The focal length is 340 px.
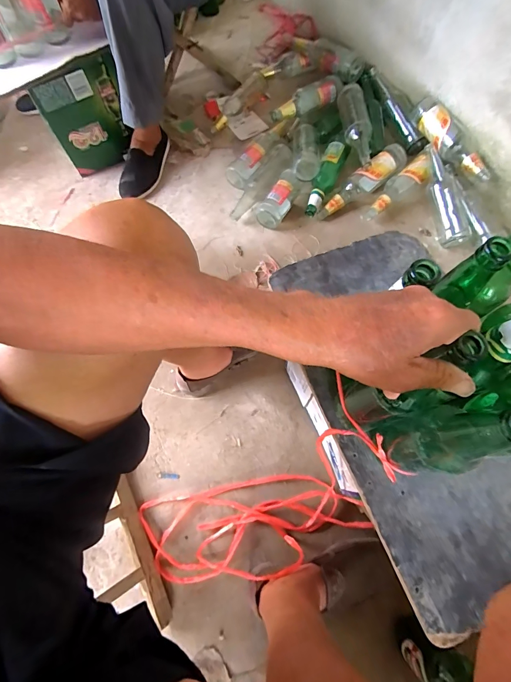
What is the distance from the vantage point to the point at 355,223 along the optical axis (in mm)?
931

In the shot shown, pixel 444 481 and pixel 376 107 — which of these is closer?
pixel 444 481

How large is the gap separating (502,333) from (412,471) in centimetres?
21.9

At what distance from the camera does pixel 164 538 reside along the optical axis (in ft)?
2.151

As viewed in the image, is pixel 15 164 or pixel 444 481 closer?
pixel 444 481

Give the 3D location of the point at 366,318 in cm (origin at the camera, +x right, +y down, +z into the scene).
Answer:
(7.6, -1.5, 23.5)

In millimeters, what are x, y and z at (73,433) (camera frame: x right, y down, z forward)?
(-176, 89, 329)

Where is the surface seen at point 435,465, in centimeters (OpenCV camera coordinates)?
(18.0, 12.4, 34.1)

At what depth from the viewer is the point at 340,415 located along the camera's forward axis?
1.576 feet

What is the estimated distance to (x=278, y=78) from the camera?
3.844 feet

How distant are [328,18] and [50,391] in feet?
5.217

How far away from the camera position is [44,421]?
306 millimetres

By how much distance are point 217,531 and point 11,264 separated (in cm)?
62.0

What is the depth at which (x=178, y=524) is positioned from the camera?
0.663 m

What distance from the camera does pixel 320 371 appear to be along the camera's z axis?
508 millimetres

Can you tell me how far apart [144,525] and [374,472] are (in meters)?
0.444

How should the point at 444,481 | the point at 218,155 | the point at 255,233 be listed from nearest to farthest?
1. the point at 444,481
2. the point at 255,233
3. the point at 218,155

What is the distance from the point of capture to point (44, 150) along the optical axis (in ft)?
3.721

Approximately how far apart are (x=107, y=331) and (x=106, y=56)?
3.126 feet

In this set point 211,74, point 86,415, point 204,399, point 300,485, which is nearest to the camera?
point 86,415

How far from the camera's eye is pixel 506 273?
37.5 cm

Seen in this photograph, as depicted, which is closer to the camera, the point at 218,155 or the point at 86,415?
the point at 86,415

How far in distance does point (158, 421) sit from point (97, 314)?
1.898 feet
